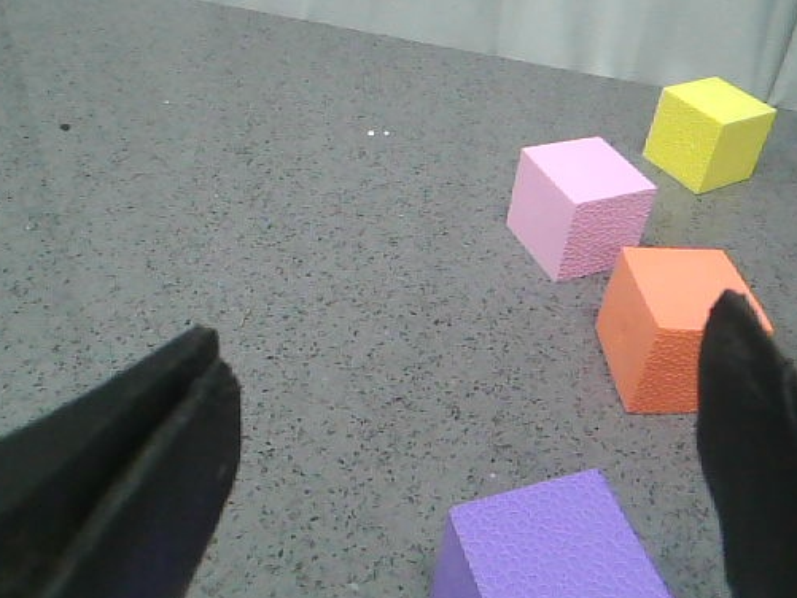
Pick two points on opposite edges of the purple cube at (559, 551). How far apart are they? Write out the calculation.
True span ≈ 7.1 cm
Endpoints: (439, 551), (646, 551)
Span in the image = 646 - 439 = 207 px
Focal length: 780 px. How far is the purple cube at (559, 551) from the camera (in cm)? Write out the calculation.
Distance from the camera = focal length × true span / span in the image = 780 × 7.1 / 207 = 26.8 cm
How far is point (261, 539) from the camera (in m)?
0.309
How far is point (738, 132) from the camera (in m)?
0.558
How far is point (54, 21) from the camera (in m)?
0.640
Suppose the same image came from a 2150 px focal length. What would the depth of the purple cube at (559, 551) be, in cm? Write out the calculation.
Distance from the camera = focal length × true span / span in the image = 2150 × 7.1 / 207 = 73.7 cm
